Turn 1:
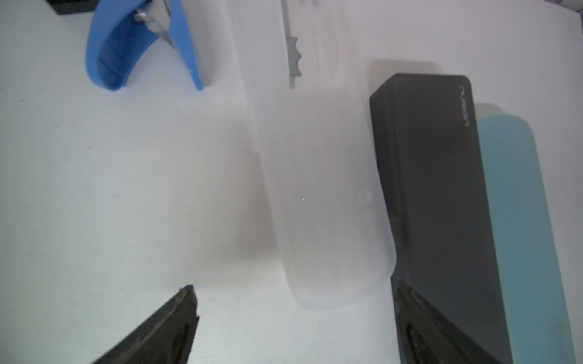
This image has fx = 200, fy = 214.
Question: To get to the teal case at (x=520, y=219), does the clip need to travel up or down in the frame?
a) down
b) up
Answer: a)

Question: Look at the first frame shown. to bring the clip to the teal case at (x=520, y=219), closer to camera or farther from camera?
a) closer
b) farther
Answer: b)

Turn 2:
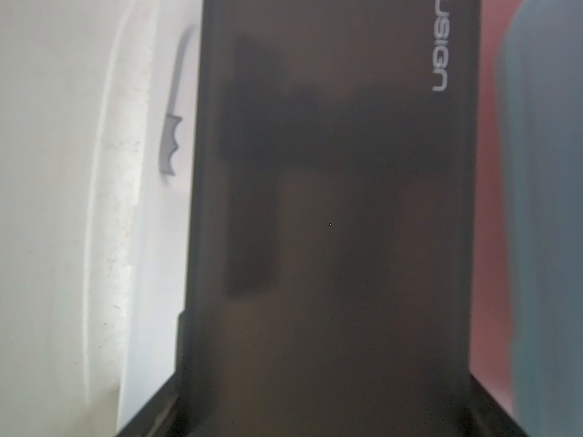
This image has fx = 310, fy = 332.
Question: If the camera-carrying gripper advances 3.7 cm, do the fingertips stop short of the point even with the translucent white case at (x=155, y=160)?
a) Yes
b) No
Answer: a)

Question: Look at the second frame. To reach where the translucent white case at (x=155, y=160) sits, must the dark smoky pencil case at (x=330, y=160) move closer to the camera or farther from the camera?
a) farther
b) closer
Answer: a)

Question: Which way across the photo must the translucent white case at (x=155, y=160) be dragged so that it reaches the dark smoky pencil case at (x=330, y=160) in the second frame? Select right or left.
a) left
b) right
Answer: b)

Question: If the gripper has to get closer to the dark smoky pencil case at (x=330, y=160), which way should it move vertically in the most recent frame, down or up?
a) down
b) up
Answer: b)

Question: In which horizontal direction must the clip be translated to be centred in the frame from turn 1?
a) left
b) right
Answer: b)

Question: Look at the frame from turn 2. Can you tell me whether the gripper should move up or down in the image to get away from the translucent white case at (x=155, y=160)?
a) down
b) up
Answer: a)

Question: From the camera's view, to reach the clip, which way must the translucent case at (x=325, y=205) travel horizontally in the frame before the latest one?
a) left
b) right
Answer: a)

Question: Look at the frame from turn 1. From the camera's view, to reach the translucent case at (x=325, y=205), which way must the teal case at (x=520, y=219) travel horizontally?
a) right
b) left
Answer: b)

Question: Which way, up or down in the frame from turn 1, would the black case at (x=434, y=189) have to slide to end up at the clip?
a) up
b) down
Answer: a)

